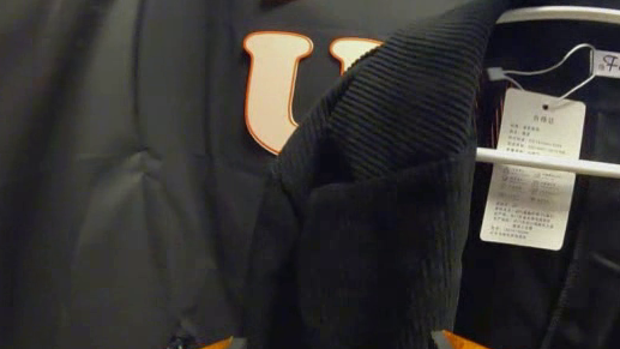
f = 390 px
The distance from the camera to pixel <379, 116> is 17.3 centimetres.
The segment joining pixel <90, 181> and pixel <563, 37> has a length of 89.3 centimetres.
The distance from the camera to pixel <246, 32> exceeds that to pixel <557, 166> by 72.1 centimetres.
Seen from the camera, pixel <563, 37> lies at a depth of 15.9 centimetres.
In this image, the depth of pixel <457, 90> is roughly 15.1 centimetres.
Comparing how far pixel <24, 114> and pixel <90, 181> are from the camera, the nearer is pixel <24, 114>.
